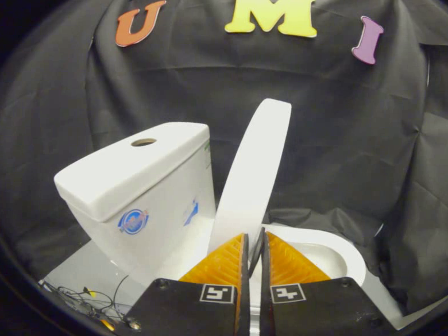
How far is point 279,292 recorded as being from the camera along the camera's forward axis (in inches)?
2.39

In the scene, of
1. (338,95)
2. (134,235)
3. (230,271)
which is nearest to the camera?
(230,271)

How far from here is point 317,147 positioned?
81.7cm

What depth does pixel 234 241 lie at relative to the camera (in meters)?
0.124

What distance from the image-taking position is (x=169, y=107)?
871 mm

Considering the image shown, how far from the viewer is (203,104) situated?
0.830 metres

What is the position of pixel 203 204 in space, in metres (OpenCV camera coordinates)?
(-0.055, 0.106, 0.470)

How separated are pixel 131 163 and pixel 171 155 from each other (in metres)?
0.076

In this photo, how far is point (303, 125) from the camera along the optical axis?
2.543 feet

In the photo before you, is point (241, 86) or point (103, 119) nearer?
point (241, 86)

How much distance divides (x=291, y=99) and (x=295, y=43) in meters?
0.299

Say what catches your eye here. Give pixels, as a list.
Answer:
- toilet lid [254, 165]

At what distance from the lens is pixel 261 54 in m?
0.629

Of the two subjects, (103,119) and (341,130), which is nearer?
(341,130)

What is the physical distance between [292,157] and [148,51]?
3.316 ft

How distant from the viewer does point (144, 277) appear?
9.12 inches

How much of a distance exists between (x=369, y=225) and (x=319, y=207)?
0.375 m

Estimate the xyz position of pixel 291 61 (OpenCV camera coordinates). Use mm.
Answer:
(262, -516, 617)
